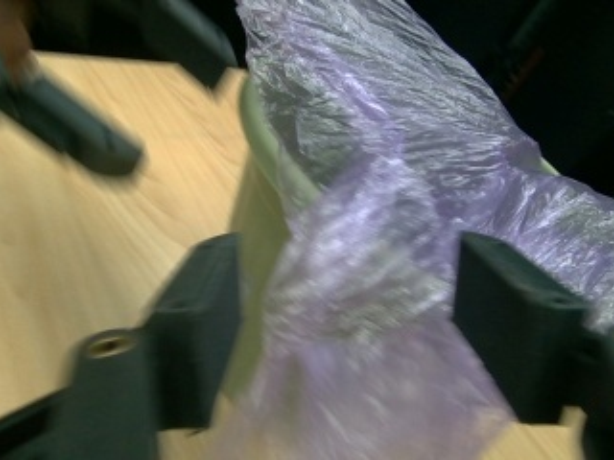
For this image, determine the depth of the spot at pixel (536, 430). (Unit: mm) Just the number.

377

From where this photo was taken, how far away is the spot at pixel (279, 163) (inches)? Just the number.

5.9

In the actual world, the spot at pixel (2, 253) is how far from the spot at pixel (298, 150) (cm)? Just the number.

26.1

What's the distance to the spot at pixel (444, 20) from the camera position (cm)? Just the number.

142.8

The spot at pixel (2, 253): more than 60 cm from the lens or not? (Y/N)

N

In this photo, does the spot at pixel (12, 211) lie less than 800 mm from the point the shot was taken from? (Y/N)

Y

